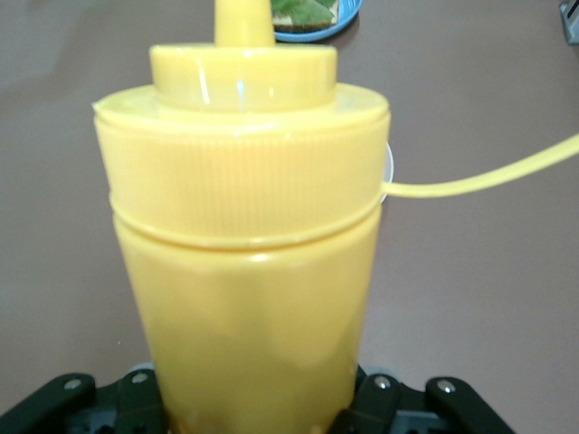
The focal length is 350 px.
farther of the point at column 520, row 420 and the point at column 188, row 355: The point at column 520, row 420
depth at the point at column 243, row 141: 0.062 meters
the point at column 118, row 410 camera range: 0.096 meters
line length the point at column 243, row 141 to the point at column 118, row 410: 0.086 meters
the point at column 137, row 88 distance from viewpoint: 0.548 meters
